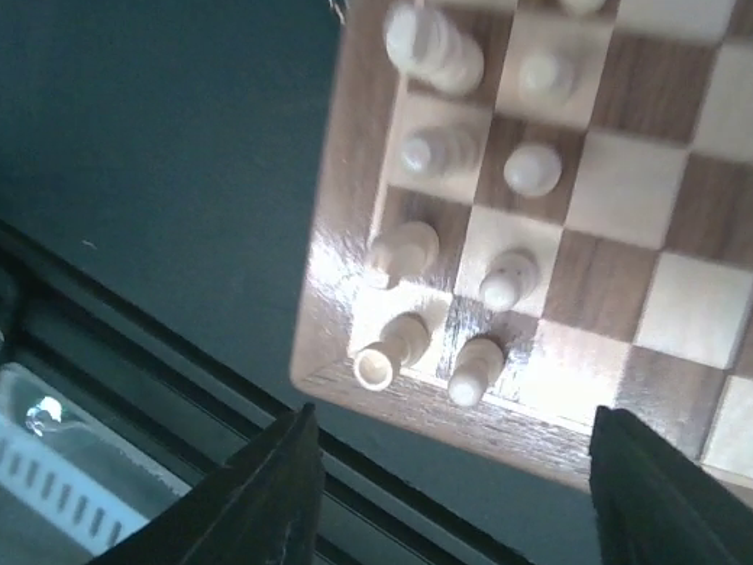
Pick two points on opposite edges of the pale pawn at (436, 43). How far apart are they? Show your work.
True size ~ 1.6 cm
Edge pixels: (419, 79), (448, 19)
Apparent size = sqrt((448 - 419)**2 + (79 - 19)**2) = 67 px
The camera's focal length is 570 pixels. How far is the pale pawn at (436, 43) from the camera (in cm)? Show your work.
Distance from the camera = focal length * true size / apparent size = 570 * 1.6 / 67 = 13.6 cm
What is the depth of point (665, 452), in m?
0.073
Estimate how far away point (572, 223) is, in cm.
17.6
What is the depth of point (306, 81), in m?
0.219
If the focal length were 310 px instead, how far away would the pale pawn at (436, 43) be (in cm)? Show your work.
Distance from the camera = focal length * true size / apparent size = 310 * 1.6 / 67 = 7.4 cm
